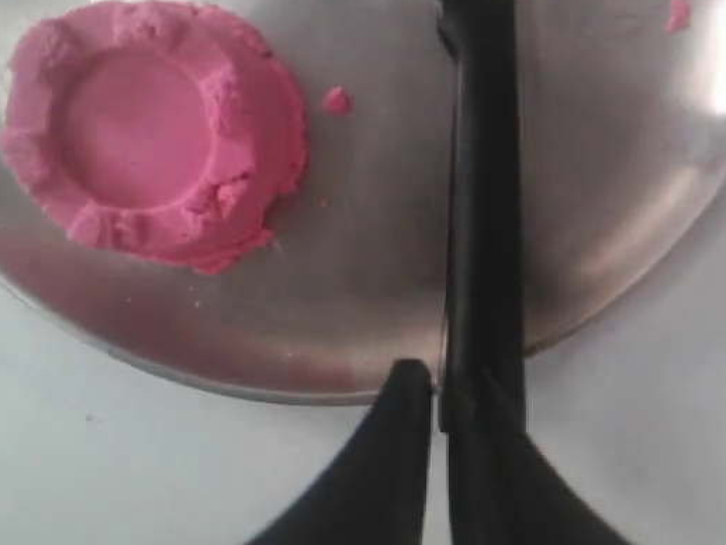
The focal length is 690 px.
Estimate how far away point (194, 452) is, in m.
0.23
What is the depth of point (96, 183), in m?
0.18
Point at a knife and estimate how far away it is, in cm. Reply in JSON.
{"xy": [481, 169], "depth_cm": 17.7}
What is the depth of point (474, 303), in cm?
16.6
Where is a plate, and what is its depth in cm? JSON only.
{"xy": [670, 211], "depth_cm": 20.4}
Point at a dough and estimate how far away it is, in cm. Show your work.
Position in the image: (149, 128)
Edge pixels: (126, 252), (184, 1)
Apparent span = sqrt((184 - 126)**2 + (252 - 1)**2) = 258 px
Actual span ~ 6.5 cm
Depth = focal length * actual span / apparent span = 690 * 6.5 / 258 = 17.4 cm
